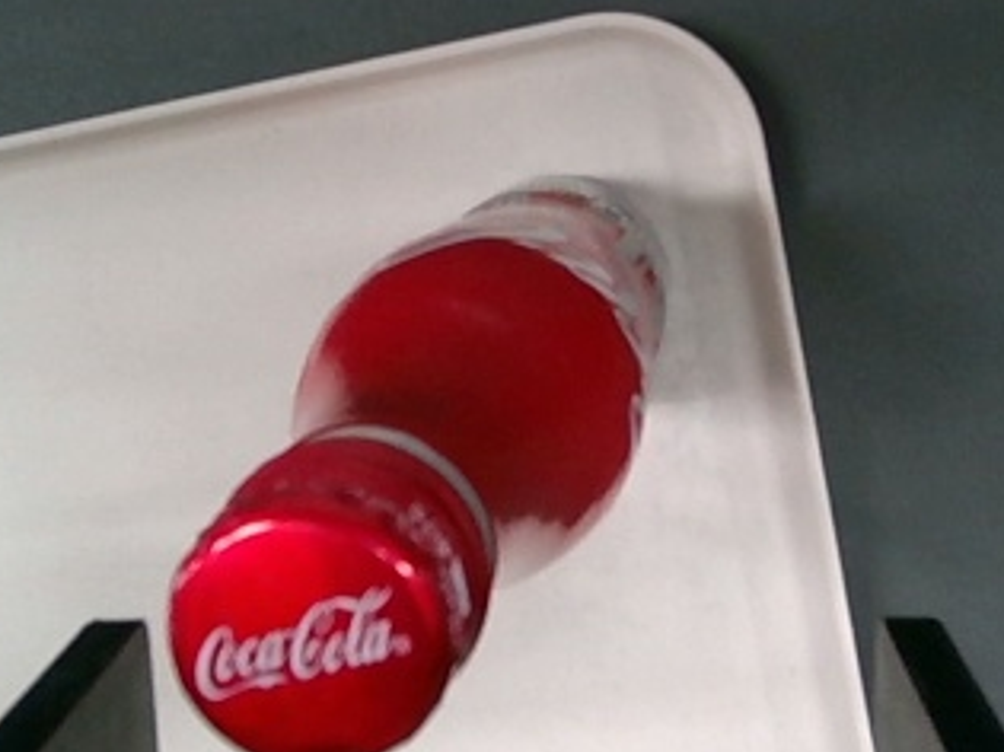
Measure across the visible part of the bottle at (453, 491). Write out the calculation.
Physical size: about 4.2 cm
Endpoints: (306, 366), (540, 564)
Size in the image = sqrt((540 - 306)^2 + (564 - 366)^2) = 307 px
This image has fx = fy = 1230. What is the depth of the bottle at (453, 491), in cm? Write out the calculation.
Distance from the camera = focal length * physical size / size in the image = 1230 * 4.2 / 307 = 16.8 cm
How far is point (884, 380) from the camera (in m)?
0.285
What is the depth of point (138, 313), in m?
0.297
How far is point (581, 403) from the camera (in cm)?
16.7
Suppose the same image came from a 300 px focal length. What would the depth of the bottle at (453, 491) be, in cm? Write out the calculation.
Distance from the camera = focal length * physical size / size in the image = 300 * 4.2 / 307 = 4.1 cm
